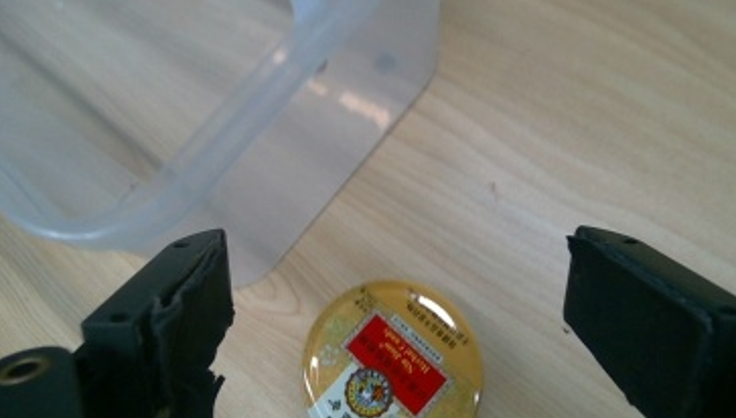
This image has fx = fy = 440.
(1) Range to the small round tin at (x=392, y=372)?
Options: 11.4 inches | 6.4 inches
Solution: 6.4 inches
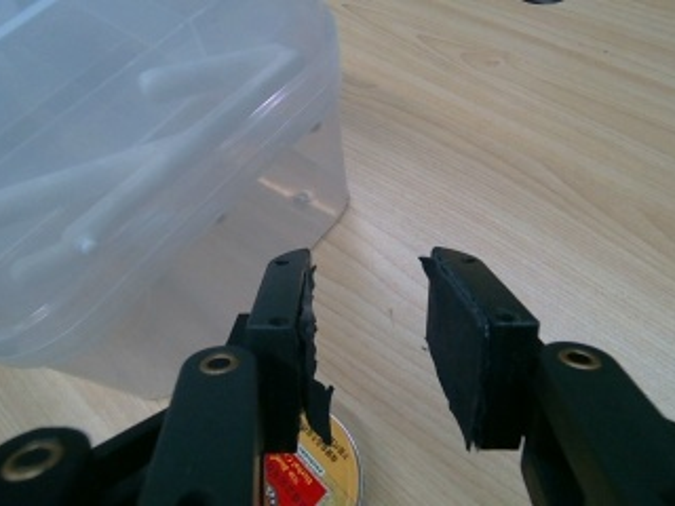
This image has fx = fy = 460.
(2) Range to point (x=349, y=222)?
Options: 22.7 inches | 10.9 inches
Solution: 10.9 inches
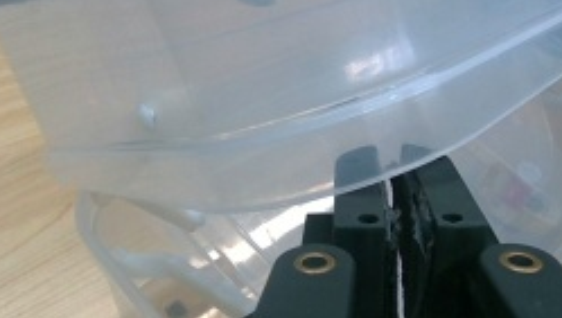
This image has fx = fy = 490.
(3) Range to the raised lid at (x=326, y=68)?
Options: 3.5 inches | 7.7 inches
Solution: 3.5 inches
